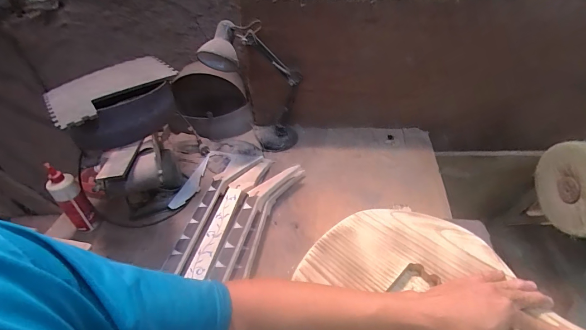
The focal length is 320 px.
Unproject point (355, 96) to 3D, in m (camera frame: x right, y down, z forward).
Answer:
(0.231, -0.255, 1.186)

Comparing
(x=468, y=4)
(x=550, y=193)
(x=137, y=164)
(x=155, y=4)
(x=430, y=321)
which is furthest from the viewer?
(x=155, y=4)

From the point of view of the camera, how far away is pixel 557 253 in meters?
1.474

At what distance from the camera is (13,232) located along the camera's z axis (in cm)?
23.0

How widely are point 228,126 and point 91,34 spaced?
2.021 feet

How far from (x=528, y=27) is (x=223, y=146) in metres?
1.044

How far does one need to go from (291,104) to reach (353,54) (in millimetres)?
319

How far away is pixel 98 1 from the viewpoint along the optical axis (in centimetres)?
110.0

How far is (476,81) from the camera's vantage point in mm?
1128

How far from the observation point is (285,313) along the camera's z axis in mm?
360

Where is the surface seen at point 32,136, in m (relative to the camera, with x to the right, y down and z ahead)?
(-1.148, -0.124, 1.410)

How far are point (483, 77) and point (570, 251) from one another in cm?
96.6

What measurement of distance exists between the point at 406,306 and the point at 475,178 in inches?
42.37

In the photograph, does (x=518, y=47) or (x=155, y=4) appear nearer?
(x=518, y=47)

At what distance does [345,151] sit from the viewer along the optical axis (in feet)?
3.711

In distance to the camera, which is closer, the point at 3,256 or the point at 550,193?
the point at 3,256

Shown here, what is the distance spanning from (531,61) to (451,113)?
0.295m

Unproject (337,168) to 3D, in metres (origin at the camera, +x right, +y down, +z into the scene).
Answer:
(0.149, 0.012, 1.085)

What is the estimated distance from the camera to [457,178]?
1273mm

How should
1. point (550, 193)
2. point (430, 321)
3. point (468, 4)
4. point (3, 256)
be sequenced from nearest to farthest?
point (3, 256) < point (430, 321) < point (468, 4) < point (550, 193)

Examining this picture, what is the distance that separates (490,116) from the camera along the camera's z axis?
124.8cm

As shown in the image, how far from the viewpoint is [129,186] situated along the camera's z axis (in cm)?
73.6
